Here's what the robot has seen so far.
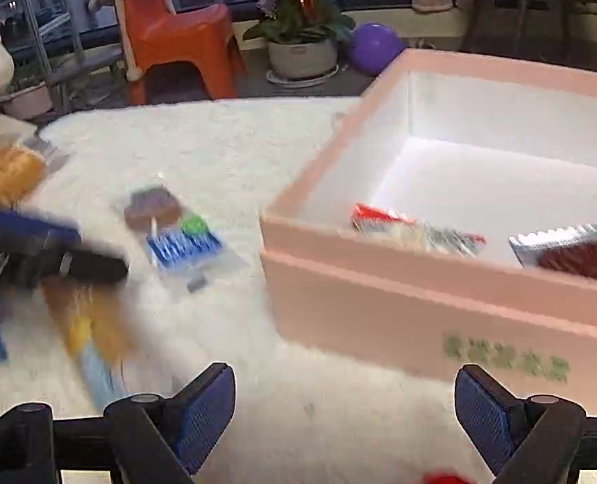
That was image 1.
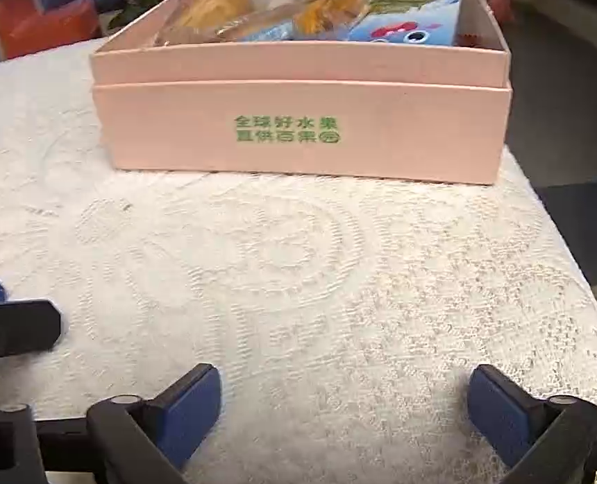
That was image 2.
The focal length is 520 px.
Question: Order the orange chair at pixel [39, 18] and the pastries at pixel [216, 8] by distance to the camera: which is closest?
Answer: pastries

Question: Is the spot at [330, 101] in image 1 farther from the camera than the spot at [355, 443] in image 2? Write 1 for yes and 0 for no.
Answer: 1

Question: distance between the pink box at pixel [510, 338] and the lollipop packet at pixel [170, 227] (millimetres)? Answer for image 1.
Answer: 205

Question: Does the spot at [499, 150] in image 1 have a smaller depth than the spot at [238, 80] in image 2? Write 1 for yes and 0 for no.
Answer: 0

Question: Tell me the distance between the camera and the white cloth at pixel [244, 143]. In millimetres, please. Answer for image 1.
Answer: 382

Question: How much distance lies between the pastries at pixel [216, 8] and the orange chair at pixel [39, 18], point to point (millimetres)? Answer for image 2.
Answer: 1742

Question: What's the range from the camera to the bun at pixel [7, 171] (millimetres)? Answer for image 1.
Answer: 353

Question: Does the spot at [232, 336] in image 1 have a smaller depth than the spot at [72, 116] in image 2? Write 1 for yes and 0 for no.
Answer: 1

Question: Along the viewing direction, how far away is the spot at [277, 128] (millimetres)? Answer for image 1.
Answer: 395

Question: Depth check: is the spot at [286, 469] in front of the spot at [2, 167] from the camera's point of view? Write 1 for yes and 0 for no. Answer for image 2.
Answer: 1

